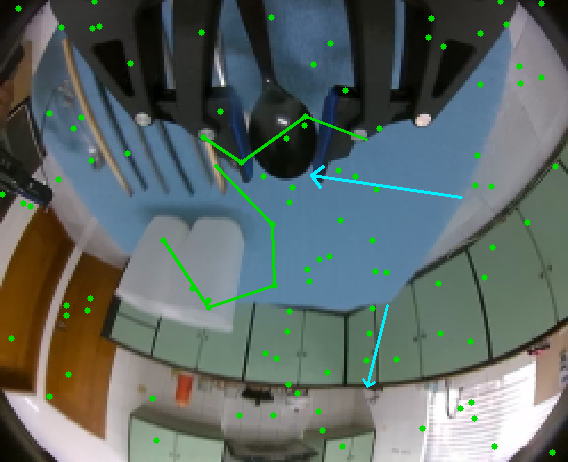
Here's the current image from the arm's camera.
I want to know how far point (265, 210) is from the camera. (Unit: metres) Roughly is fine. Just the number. 0.24
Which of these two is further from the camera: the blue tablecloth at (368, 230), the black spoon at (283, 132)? blue tablecloth
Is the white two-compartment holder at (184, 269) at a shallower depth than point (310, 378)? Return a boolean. true
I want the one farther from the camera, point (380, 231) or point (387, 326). point (387, 326)
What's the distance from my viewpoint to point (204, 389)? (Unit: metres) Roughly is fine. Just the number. 1.28
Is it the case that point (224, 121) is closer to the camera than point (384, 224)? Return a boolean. true
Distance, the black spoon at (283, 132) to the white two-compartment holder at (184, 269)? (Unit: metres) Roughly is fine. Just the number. 0.19
